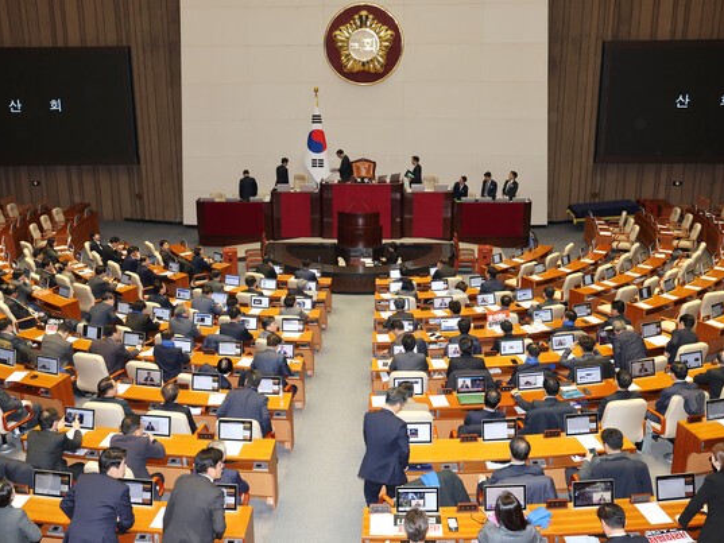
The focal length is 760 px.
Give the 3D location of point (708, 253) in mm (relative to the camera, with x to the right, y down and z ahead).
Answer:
(9211, -466, 20371)

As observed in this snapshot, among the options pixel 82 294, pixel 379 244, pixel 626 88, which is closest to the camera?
pixel 82 294

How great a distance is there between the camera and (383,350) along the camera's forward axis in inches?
503

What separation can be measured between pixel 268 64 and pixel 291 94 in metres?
1.17

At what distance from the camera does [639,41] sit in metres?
23.5

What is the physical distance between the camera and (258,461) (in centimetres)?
831

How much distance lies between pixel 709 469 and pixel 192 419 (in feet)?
20.3

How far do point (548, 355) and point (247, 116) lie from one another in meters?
15.4

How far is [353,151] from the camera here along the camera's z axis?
24.2 meters

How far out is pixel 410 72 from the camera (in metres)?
23.6

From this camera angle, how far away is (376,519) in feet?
22.9

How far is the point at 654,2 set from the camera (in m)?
23.6

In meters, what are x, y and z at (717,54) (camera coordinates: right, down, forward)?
(10.85, -6.62, 23.35)

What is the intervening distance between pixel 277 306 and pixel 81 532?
343 inches

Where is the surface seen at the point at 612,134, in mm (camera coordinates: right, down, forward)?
(7852, -4307, 23970)

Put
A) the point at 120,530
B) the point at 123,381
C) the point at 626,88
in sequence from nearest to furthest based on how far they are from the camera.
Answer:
the point at 120,530 → the point at 123,381 → the point at 626,88

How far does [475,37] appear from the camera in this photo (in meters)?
23.3

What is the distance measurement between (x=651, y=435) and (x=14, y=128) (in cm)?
2164

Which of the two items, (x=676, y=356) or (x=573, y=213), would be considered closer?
(x=676, y=356)

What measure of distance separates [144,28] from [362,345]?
1523 cm

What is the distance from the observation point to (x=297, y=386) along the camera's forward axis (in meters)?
11.2

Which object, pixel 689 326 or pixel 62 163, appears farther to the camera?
pixel 62 163
